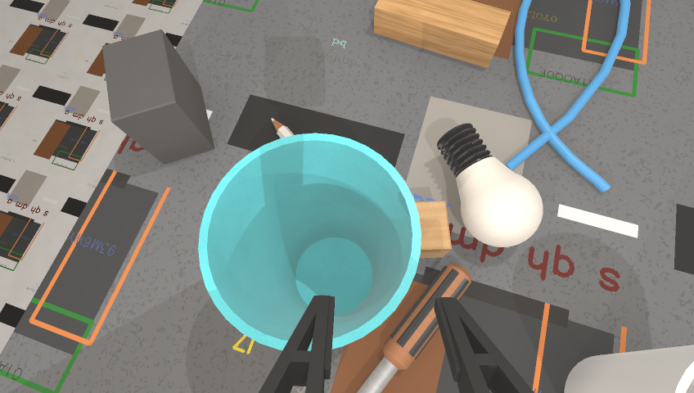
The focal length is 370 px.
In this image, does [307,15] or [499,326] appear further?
[307,15]

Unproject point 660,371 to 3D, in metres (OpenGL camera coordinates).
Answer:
(0.117, -0.065, -0.138)

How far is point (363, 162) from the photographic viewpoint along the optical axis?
141 mm

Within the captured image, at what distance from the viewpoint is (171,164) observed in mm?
264

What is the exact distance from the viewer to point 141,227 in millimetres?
249

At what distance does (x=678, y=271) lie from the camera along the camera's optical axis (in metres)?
0.224

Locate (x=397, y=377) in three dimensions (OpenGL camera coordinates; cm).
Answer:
(2.9, -10.3, -21.1)

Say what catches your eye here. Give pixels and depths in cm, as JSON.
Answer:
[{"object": "bulb", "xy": [490, 191], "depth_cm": 20.3}, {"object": "cup", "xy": [309, 238], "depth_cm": 22.5}, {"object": "block", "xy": [434, 228], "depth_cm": 21.0}, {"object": "screwdriver", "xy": [416, 327], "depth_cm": 20.3}]

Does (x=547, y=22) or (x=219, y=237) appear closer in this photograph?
(x=219, y=237)

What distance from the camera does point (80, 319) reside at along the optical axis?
0.230 m

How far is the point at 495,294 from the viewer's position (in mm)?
224

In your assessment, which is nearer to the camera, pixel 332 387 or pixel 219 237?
pixel 219 237

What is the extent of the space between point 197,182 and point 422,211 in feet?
0.508

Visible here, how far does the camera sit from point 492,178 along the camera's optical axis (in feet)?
0.680

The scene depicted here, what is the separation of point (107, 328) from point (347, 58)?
246mm

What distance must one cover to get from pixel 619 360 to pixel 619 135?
0.514 feet

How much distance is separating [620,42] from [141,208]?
1.193 feet

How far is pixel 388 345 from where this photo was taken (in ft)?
0.673
